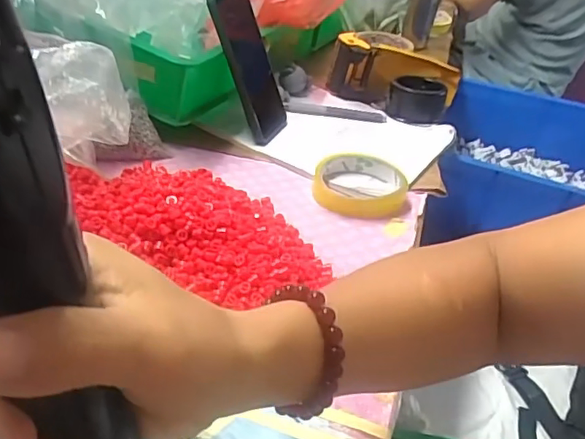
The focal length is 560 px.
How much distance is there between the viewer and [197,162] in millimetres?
620

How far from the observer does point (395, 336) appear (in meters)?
0.260

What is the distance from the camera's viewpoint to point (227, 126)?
0.737m

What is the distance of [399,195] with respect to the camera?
57.1 centimetres

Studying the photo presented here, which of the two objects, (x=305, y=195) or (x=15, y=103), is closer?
(x=15, y=103)

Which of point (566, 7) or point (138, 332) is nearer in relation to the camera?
point (138, 332)

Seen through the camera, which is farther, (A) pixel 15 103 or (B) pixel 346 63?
(B) pixel 346 63

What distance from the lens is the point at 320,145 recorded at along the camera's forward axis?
0.777m

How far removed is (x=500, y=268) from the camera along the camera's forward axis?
0.295 m

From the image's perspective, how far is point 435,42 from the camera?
1.081 meters

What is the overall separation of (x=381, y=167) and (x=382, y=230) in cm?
8.9

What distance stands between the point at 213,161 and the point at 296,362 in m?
0.431

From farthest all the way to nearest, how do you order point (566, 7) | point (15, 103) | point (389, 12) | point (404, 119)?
point (566, 7) → point (389, 12) → point (404, 119) → point (15, 103)

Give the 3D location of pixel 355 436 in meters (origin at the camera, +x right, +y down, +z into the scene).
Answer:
(0.041, 0.140, 0.356)

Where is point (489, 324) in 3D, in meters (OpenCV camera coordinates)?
(0.101, 0.054, 0.293)

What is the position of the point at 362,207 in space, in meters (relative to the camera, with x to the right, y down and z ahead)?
(0.069, -0.012, 0.567)

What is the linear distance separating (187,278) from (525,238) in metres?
0.245

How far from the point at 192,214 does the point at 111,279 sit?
306mm

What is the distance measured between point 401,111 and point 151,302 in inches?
25.28

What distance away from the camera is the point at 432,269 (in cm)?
29.0

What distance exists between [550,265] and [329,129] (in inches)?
19.80

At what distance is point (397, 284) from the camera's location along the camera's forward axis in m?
0.271

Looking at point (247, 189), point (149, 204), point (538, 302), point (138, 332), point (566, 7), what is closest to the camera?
point (138, 332)
